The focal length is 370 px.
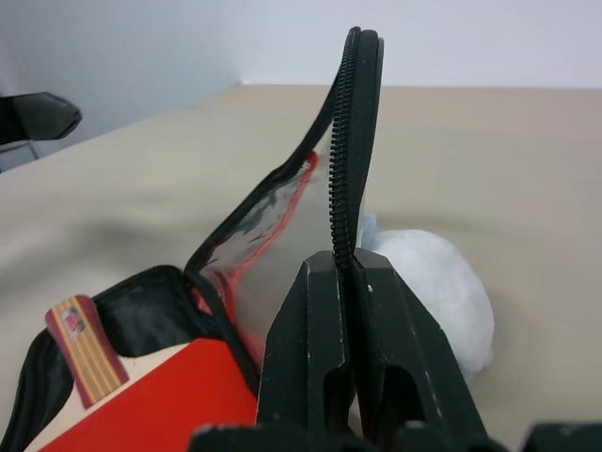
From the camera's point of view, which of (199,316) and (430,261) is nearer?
(430,261)

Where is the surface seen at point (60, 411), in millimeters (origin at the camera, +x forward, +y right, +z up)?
(201, -129, -102)

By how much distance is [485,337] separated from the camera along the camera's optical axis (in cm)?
15.9

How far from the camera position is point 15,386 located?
23.6cm

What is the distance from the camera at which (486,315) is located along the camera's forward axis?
0.162 meters

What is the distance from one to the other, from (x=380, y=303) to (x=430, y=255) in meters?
0.110

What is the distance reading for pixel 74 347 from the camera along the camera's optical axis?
231 millimetres

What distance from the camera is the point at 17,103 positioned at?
0.234 m

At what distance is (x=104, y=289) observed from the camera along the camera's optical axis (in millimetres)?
301

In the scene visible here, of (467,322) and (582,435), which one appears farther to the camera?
(467,322)

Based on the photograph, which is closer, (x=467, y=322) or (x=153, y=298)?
(x=467, y=322)

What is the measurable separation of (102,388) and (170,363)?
4.0 centimetres

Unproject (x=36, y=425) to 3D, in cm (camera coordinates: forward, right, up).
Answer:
(19.7, -14.0, -10.7)

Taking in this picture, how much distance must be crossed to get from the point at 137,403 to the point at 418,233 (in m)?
0.171

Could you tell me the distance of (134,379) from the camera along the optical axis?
209 millimetres

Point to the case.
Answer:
[353,113]

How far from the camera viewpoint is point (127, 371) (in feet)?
0.705

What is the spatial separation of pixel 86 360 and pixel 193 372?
0.239 feet
